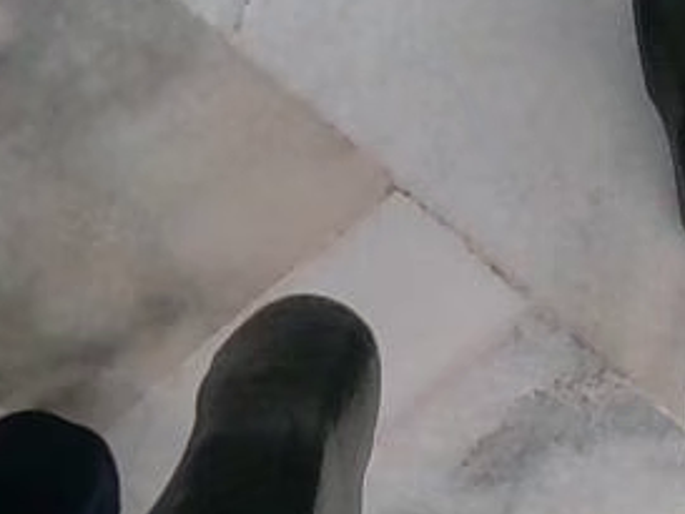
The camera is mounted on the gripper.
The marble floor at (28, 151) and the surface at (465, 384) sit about 29.5 centimeters from each other.
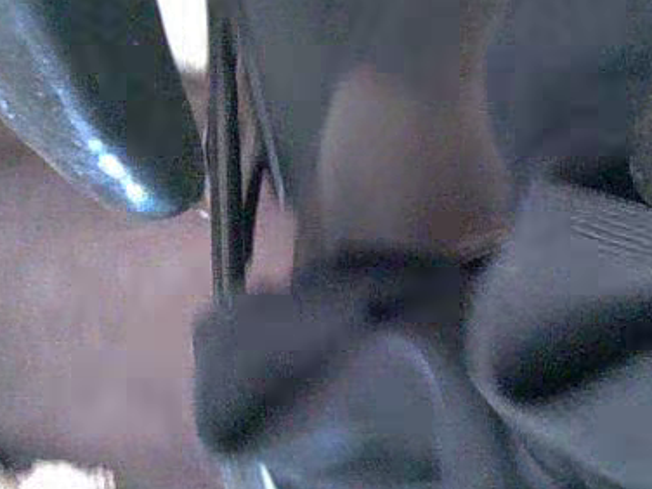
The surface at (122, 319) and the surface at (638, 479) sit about 55.9 centimeters from each other.
